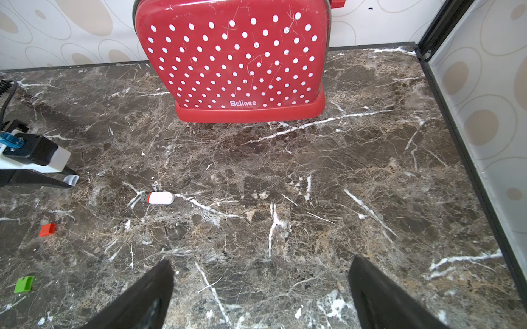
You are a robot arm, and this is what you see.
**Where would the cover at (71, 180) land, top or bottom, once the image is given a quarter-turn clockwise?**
Top

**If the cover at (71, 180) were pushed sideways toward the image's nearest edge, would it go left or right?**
Left

